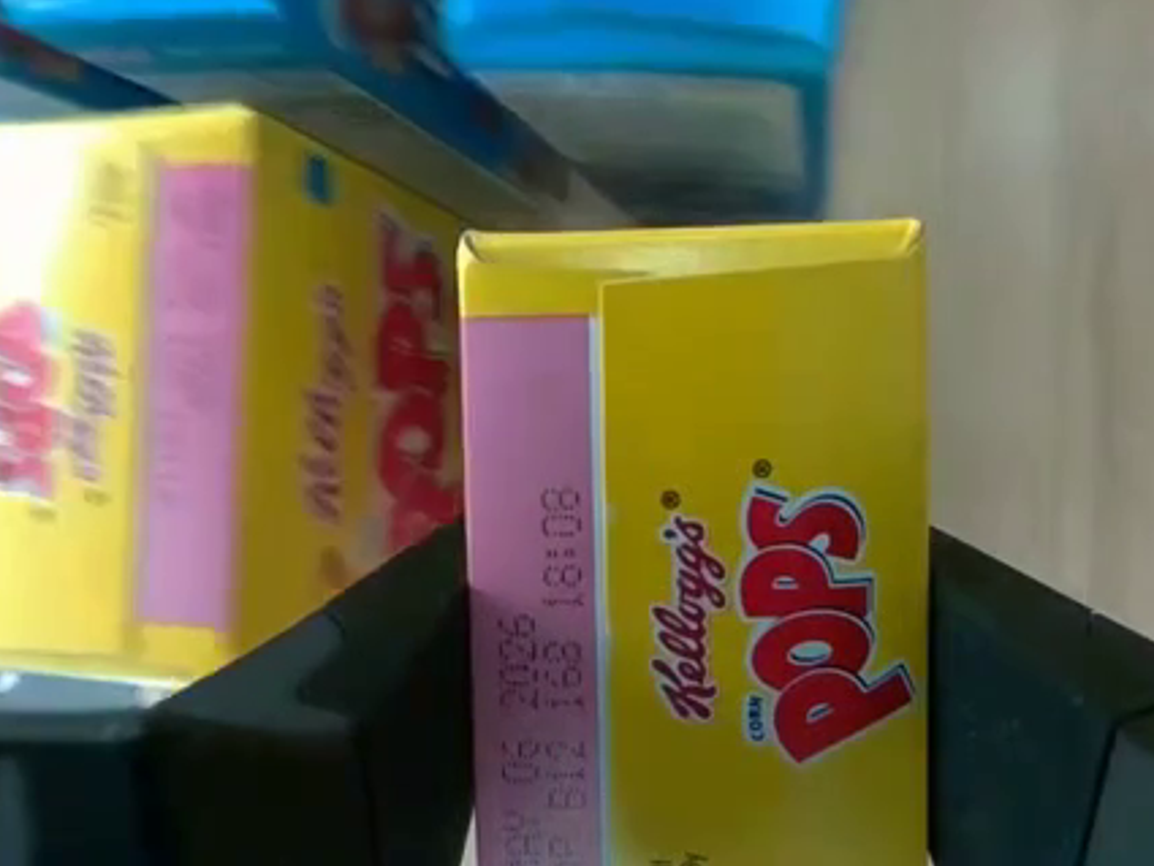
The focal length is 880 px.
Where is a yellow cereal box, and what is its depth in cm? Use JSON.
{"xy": [742, 547], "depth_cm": 7.6}
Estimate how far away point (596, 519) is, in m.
0.077
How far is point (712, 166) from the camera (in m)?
0.137
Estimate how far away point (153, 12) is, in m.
0.107
